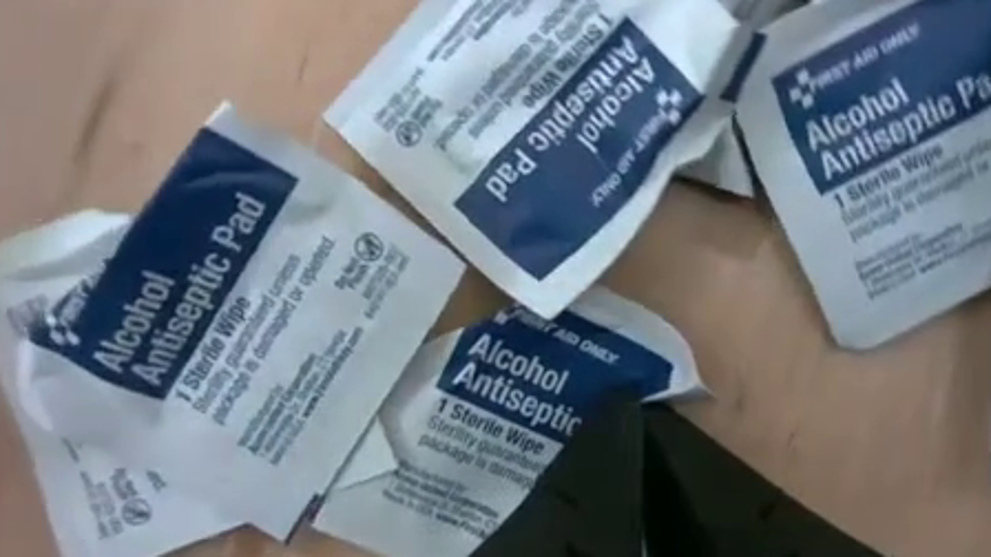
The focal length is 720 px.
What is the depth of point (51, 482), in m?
0.09
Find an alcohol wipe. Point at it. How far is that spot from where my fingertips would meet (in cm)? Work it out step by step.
Where the fingertips would meet: pixel (645, 433), depth ≈ 11.0 cm
Alcohol wipe: pixel (215, 356), depth ≈ 8.4 cm
Forward = object depth - fingertip depth = 8.4 - 11.0 = -2.6 cm
Right of the fingertips ≈ -5.3 cm
Down from the fingertips ≈ -1.3 cm
Straight-line distance = √(forward² + right² + down²) = √((-2.6)² + (-5.3)² + (-1.3)²) = 6.0 cm
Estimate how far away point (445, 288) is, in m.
0.09
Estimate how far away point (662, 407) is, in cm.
9.3
